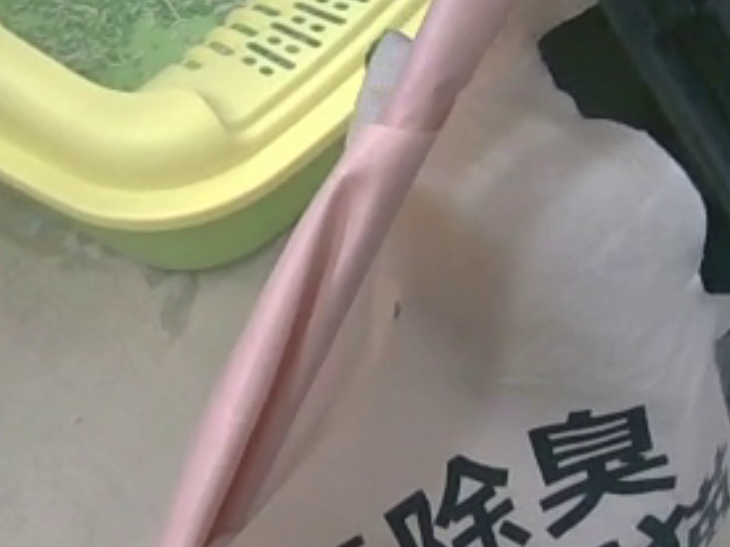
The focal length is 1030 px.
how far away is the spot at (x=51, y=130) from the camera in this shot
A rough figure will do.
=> Approximately 37 centimeters.
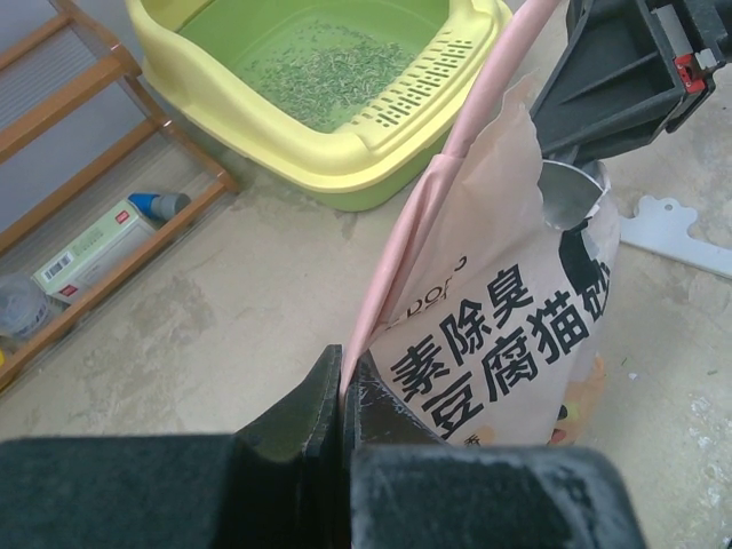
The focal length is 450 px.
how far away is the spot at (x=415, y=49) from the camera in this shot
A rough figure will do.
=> Approximately 53 centimeters.
